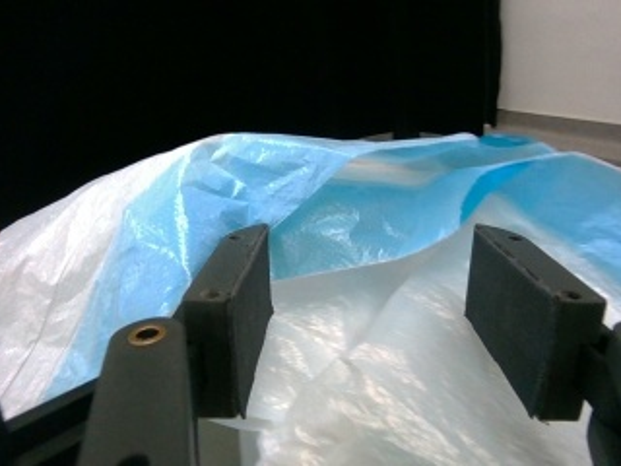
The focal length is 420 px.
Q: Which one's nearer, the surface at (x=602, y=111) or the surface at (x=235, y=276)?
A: the surface at (x=235, y=276)
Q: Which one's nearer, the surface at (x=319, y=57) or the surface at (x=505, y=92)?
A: the surface at (x=319, y=57)
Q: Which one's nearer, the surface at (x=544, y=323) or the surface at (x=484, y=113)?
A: the surface at (x=544, y=323)
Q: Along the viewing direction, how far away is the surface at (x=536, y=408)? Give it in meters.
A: 0.08 m
